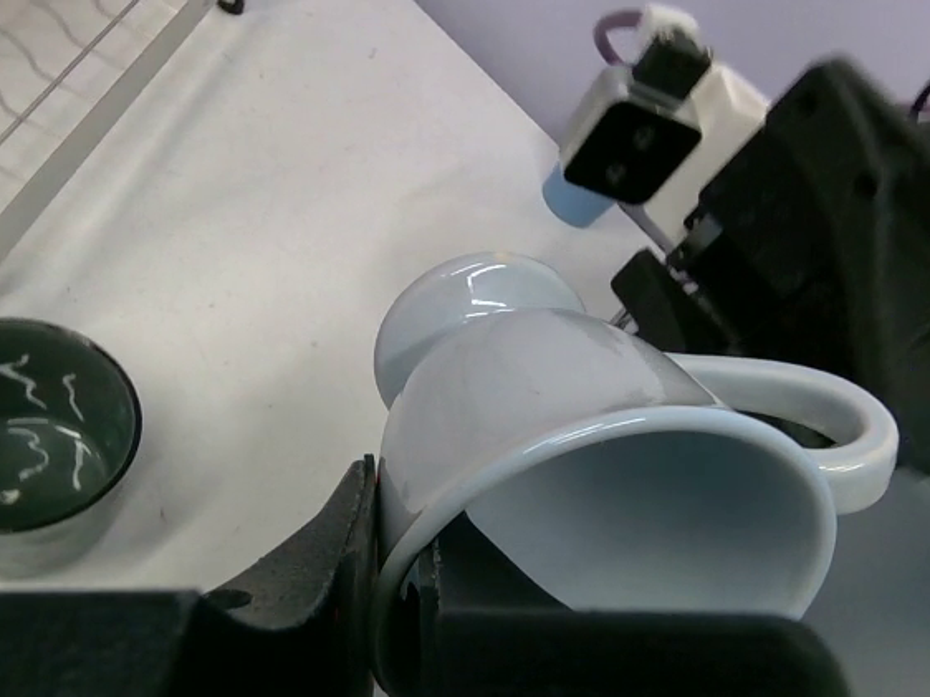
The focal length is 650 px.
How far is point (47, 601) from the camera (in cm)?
3.4
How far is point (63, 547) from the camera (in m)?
0.278
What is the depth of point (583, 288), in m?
0.587
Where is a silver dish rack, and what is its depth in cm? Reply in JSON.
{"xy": [15, 83], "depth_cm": 41.4}
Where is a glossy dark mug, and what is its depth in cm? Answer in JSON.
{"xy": [23, 421], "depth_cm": 31.3}
